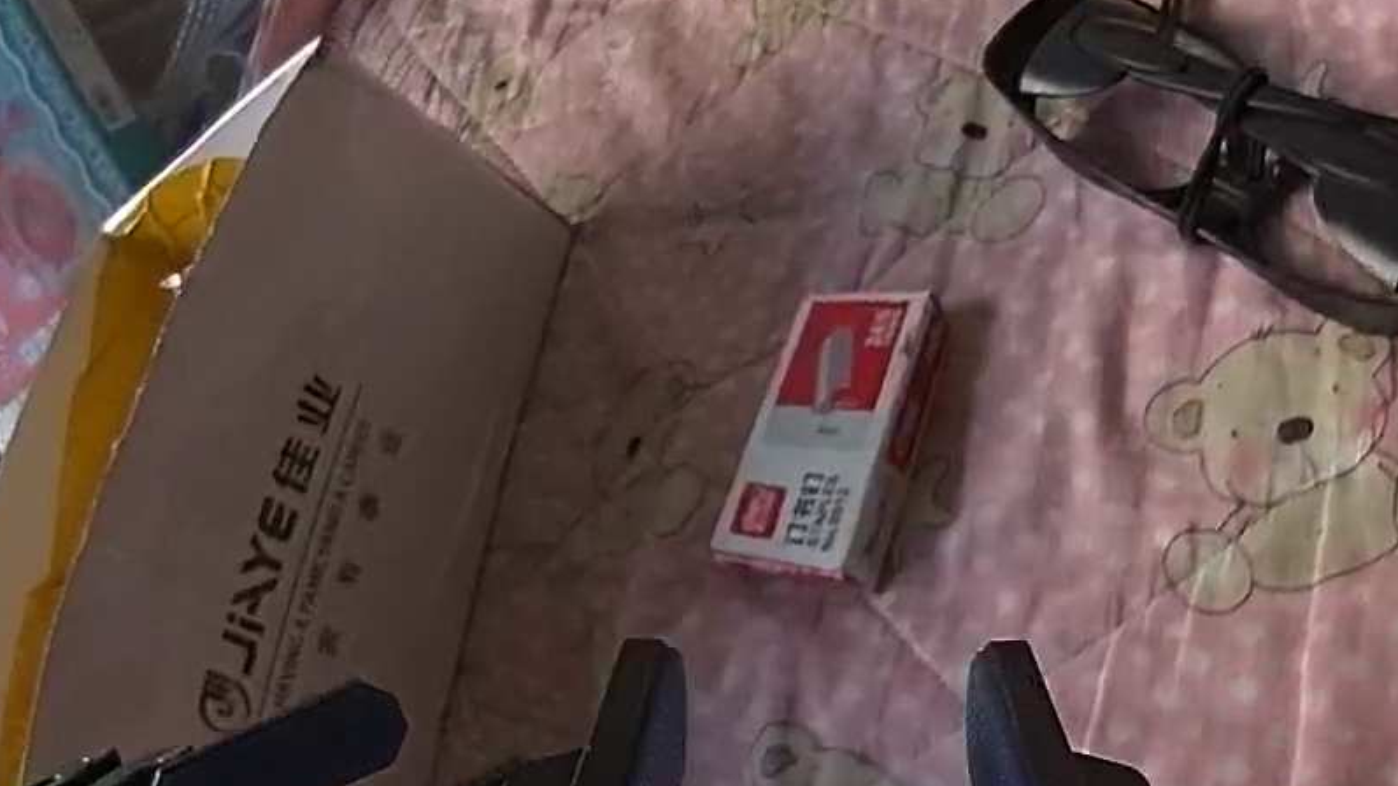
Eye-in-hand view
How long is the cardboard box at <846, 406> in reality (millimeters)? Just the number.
70
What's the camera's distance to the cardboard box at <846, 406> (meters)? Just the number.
0.250
